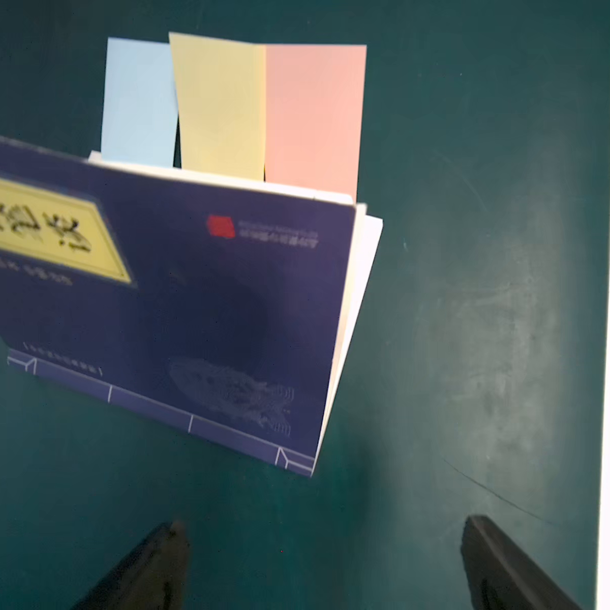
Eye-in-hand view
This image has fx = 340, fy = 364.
<question>How far to the side of the end effector does the blue sticky note at pixel (140, 115) lie? Round it. Don't use digits.</question>
<answer>Left twelve centimetres</answer>
<question>How much up-down offset separates the blue sticky note at pixel (140, 115) from the TCP's approach line in the tool frame? Round it. Don't use digits.</question>
<answer>Up nine centimetres</answer>
<question>Along the direction of approach, how far does the blue sticky note at pixel (140, 115) lie ahead of the tips? Round it. Don't use digits.</question>
<answer>Eighteen centimetres</answer>
